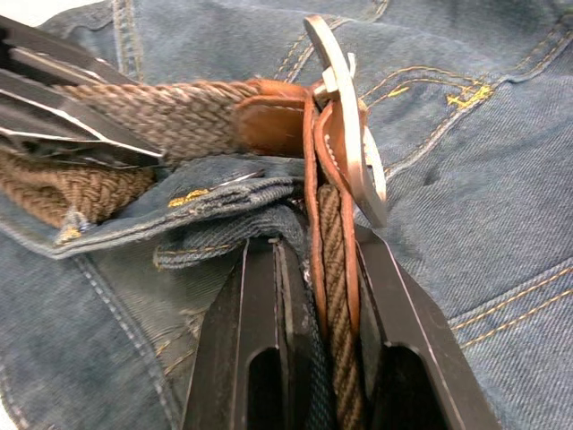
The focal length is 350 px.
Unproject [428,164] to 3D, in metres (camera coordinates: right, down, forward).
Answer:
(0.055, -0.019, 0.138)

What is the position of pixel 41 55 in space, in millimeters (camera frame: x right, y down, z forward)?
(-78, -50, 110)

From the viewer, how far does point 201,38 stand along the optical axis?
0.643ft

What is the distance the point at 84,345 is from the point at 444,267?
0.12 metres

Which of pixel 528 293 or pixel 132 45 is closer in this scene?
pixel 528 293

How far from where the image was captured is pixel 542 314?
4.10 inches

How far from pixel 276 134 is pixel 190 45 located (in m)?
0.13

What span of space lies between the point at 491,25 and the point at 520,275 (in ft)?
0.45

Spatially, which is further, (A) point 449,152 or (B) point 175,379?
(A) point 449,152

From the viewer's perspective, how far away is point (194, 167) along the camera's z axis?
0.380 ft

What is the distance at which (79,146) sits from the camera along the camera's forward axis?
3.95 inches

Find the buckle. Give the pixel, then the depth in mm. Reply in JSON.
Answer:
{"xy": [345, 134], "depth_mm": 71}

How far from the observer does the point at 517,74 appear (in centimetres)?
16.2

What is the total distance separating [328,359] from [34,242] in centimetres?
11.3

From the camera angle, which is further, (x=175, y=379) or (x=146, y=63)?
(x=146, y=63)

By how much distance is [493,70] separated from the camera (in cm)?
16.4

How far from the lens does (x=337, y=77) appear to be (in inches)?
2.90

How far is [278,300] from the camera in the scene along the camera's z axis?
6.4cm
